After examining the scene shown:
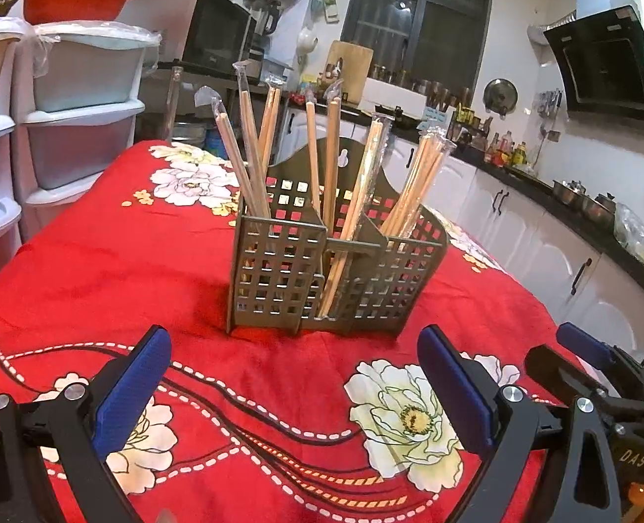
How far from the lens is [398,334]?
29.5 cm

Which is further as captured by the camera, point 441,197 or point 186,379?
point 441,197

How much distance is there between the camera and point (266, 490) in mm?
137

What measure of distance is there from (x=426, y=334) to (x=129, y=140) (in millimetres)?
786

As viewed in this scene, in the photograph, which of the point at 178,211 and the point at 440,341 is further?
the point at 178,211

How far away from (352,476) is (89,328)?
0.22 m

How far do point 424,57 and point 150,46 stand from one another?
2.21 m

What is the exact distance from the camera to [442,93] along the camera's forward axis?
1.97 m

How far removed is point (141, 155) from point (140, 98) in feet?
1.20

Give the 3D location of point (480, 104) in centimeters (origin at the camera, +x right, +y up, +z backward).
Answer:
(128.3, 119.7, -192.8)

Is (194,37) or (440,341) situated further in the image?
(194,37)

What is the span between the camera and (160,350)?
9.4 centimetres

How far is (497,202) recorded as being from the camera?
4.508ft

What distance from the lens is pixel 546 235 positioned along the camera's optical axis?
0.93m

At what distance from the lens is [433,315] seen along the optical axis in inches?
13.05

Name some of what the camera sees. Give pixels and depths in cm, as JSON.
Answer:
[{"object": "grey slotted utensil holder", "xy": [283, 272], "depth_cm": 22.9}, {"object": "red flowered tablecloth", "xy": [145, 277], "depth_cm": 25.5}]

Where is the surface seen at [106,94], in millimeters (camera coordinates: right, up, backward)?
(-454, 358, -459)

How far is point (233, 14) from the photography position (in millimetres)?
731
